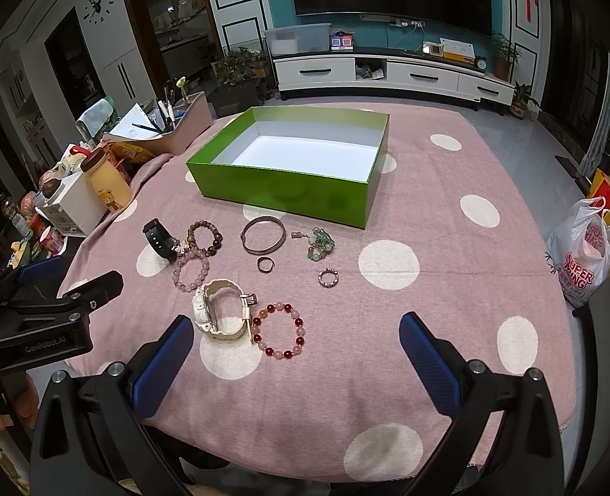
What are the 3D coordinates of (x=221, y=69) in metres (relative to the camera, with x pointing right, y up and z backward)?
(-0.670, 1.457, -1.537)

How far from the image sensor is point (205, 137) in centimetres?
53.9

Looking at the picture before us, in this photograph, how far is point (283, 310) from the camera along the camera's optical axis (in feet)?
0.84

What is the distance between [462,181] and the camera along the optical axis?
34.1cm

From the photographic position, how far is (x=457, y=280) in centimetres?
24.5

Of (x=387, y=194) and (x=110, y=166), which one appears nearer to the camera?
(x=387, y=194)

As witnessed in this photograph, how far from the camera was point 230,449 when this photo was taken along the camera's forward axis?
0.17 metres

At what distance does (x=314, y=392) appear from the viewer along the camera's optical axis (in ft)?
0.65

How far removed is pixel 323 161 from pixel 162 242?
11.19 inches

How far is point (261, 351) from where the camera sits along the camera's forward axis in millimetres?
230

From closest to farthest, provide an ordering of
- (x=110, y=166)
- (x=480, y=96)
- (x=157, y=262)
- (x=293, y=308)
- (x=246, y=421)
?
(x=246, y=421) < (x=293, y=308) < (x=157, y=262) < (x=110, y=166) < (x=480, y=96)

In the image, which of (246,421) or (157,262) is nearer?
(246,421)

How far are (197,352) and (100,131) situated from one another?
0.69 meters

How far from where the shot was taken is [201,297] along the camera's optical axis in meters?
0.23

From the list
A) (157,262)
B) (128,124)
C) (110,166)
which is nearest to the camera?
(157,262)

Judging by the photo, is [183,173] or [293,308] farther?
[183,173]

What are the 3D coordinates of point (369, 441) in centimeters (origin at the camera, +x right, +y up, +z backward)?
(5.8, -17.2, -16.3)

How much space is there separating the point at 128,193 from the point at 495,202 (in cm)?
70.0

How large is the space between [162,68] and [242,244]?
286.1 centimetres

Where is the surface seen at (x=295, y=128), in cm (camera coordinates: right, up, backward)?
(-1.8, 23.4, -44.2)

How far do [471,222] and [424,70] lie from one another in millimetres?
1765

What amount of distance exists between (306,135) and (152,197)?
1.089ft

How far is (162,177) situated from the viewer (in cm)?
45.5
